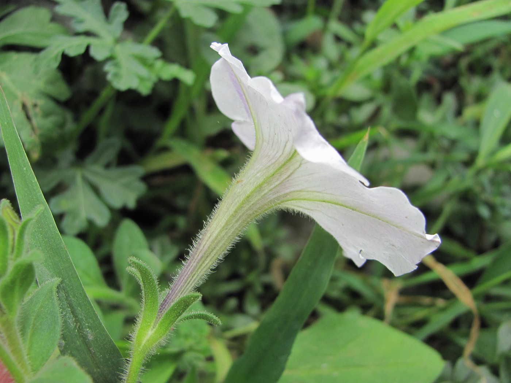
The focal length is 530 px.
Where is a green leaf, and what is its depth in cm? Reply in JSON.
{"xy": [86, 197], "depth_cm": 13.5}
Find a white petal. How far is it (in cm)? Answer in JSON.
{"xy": [361, 217], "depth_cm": 9.2}
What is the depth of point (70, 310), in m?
0.10
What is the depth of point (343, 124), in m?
0.19
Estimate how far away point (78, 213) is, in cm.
13.2
